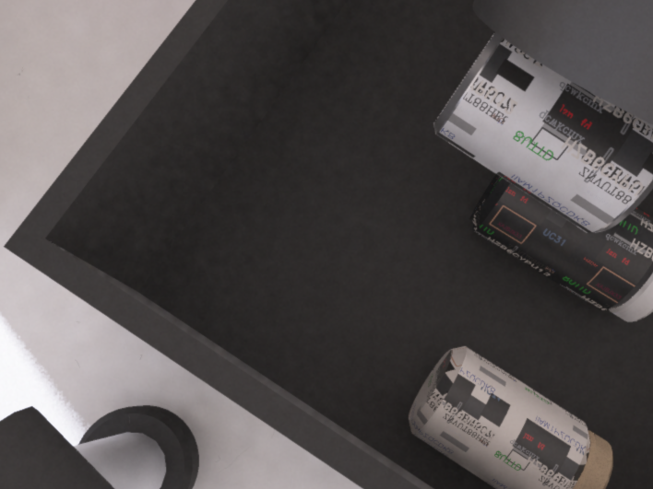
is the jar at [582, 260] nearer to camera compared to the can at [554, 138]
No.

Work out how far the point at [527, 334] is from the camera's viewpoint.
45.6cm.

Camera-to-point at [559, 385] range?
44.9cm.

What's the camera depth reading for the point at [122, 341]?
44.9cm.

